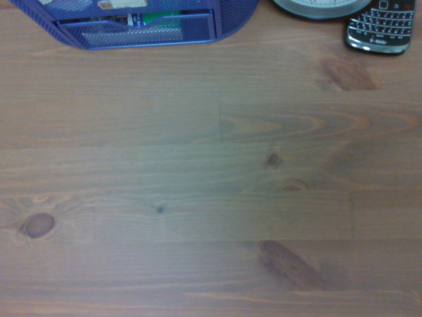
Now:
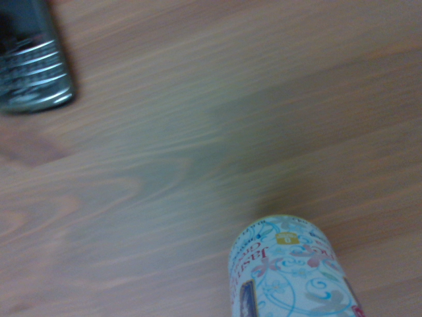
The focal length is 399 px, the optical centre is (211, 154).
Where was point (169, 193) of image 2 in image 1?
out of view
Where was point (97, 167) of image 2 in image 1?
[397, 104]
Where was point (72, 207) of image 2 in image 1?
[369, 126]
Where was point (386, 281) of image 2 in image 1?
out of view
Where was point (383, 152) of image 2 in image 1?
out of view
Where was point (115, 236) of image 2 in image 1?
[394, 156]
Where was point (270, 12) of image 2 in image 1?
out of view
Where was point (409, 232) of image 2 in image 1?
out of view
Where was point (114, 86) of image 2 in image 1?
out of view
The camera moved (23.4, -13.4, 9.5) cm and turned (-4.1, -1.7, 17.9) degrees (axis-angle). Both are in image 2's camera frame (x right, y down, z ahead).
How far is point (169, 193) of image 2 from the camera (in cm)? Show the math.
Same point in image 1: out of view, so can't triangulate
Depth by eye ≈ 26.6 cm
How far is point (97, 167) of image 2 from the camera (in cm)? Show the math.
Same point in image 1: (397, 104)
Lens distortion: small
Corrected for the turn = (397, 104) rotated by (4.1, 1.7, -17.9) degrees = (385, 16)
Disparity in x = 385 − 97 = 288 px
Pixels from centre = 385 − 211 = 174 px
Depth = (focal length × move right − pixels from centre × move ahead) ÷ disparity = (399 × 23.4 − 174 × 9.5) ÷ 288 = (9336.6 − 1653) ÷ 288 = 7683.6 ÷ 288 = 26.7 cm
